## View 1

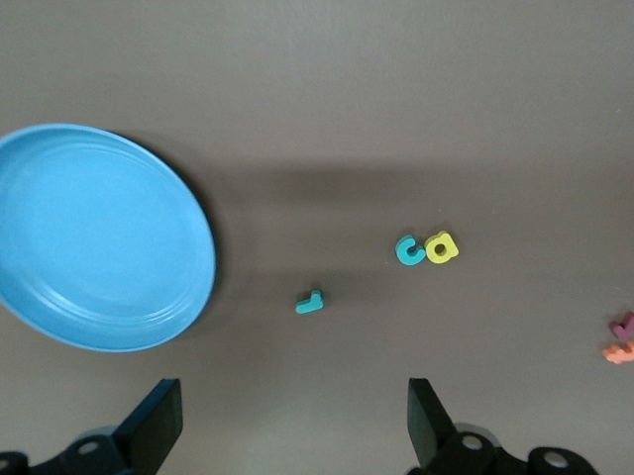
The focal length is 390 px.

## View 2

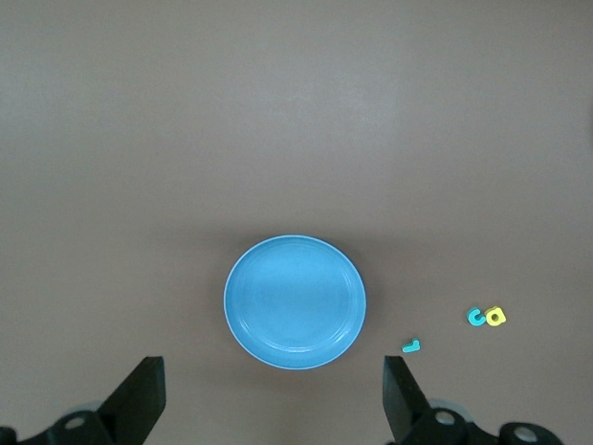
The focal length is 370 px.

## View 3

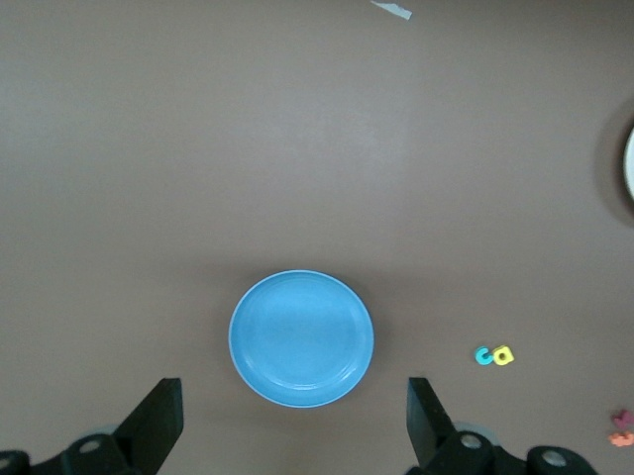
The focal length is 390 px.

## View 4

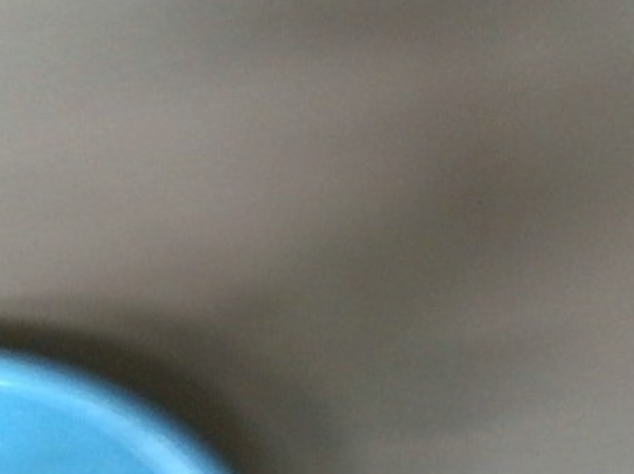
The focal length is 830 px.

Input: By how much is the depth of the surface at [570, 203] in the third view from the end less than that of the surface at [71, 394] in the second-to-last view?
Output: 76 mm.
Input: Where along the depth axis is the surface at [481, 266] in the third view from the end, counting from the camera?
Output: 514 mm.
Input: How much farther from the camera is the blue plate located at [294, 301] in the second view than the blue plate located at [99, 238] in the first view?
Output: 207 mm.
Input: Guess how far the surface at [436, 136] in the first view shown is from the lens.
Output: 298 mm.
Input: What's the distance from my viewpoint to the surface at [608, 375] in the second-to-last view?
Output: 543 mm.
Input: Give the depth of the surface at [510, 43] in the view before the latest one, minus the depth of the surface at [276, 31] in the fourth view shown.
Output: 279 mm.
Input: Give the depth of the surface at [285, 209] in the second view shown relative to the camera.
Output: 516 mm.
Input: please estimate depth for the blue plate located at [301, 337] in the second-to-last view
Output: 543 mm.
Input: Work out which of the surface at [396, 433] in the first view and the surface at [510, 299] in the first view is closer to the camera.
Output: The surface at [510, 299] in the first view.
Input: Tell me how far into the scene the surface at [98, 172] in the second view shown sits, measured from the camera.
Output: 522 mm.
